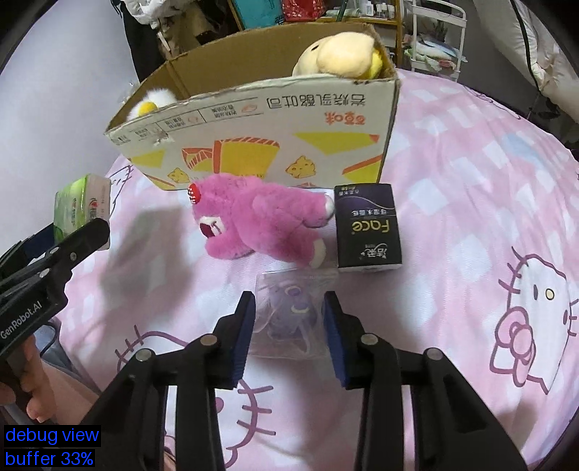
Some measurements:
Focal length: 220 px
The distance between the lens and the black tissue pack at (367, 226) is 5.9 inches.
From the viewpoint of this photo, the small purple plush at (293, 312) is 5.3 inches away.
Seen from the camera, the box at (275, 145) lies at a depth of 6.0 inches.
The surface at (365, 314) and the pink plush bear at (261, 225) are 3.8 inches apart.
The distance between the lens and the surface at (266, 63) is 7.8 inches.
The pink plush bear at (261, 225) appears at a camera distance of 5.8 inches.
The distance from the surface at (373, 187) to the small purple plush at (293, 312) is 4.2 inches.
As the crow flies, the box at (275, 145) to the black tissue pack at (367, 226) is 3.5 inches.
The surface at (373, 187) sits 6.2 inches from the camera.
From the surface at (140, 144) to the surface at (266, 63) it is 6.5 inches.
